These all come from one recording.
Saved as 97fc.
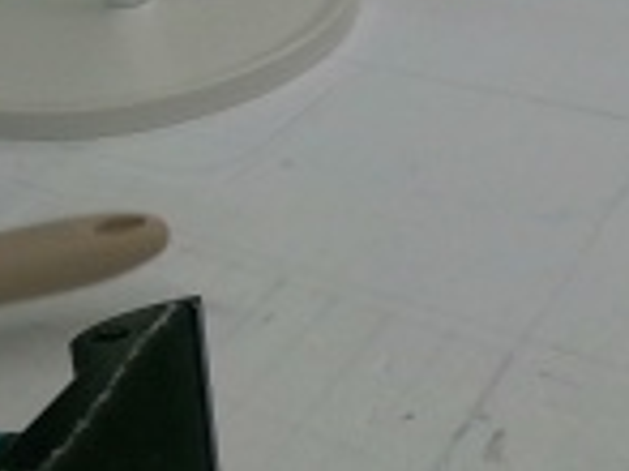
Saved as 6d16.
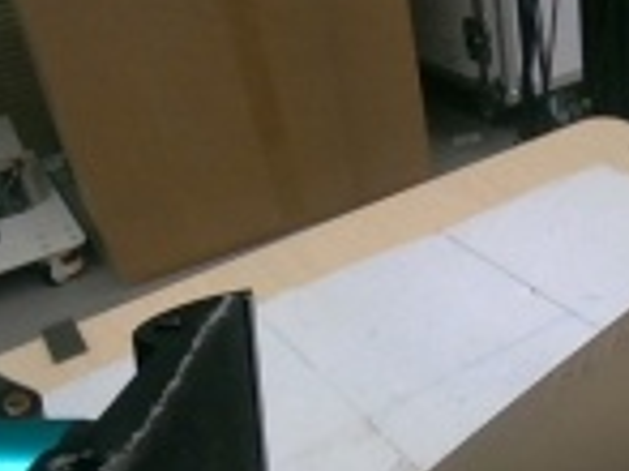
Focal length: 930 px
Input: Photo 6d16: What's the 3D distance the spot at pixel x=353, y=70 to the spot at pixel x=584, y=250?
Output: Best guess: 1.463 meters.
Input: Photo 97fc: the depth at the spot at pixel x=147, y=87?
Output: Depth: 0.388 meters.
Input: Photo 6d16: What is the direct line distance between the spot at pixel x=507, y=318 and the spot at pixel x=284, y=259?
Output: I get 0.176 meters.
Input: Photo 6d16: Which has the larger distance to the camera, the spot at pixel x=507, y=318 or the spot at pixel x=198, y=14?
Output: The spot at pixel x=198, y=14 lies farther out.
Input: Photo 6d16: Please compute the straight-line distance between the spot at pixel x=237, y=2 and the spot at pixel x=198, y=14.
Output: That's roughly 0.078 meters.
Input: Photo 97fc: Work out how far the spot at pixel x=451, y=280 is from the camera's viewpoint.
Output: Depth: 0.281 meters.
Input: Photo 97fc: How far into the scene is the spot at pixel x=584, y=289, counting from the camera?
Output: Maybe 0.269 meters.
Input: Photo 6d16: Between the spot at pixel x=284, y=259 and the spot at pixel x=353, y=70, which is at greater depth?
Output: The spot at pixel x=353, y=70, it's more distant.
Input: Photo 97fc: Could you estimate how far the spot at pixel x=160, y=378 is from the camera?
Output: 0.091 meters, roughly.
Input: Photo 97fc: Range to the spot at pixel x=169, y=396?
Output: I'd say 0.092 meters.
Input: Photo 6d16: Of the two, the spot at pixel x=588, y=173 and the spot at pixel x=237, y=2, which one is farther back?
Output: The spot at pixel x=237, y=2, by depth.
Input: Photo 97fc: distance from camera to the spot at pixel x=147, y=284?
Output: Close to 0.302 meters.
